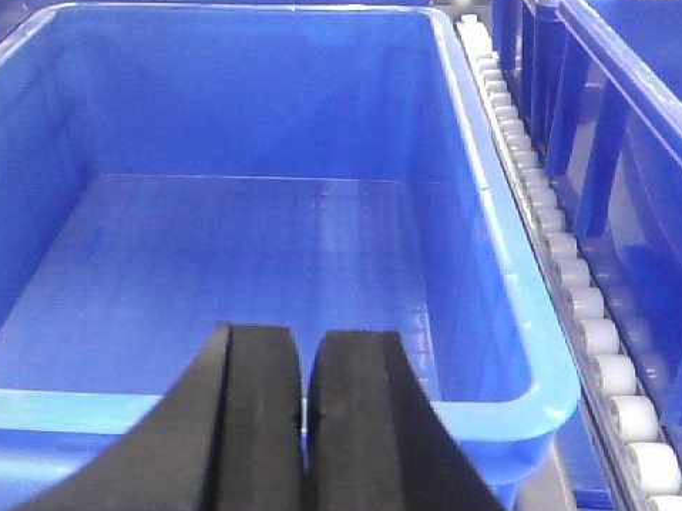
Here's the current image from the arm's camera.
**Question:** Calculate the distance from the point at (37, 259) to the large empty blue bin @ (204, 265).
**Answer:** 126 millimetres.

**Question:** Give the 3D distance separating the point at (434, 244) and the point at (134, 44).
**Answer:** 301 millimetres.

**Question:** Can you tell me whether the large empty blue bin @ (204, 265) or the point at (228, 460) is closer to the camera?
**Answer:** The point at (228, 460).

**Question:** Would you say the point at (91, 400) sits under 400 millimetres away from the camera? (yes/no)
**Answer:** Yes.

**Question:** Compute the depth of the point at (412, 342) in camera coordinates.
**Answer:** 484 millimetres.

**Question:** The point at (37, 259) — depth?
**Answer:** 524 millimetres.

